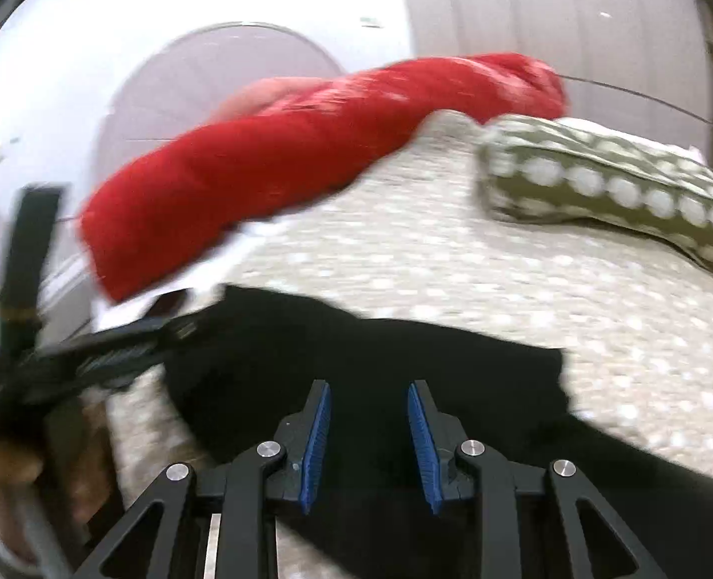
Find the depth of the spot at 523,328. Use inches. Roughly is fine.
approximately 8 in
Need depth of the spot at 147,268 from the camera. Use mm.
approximately 365 mm
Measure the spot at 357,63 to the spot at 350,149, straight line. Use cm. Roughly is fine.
approximately 157 cm
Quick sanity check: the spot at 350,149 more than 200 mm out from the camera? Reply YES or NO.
YES
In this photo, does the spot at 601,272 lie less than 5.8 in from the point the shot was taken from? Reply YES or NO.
NO
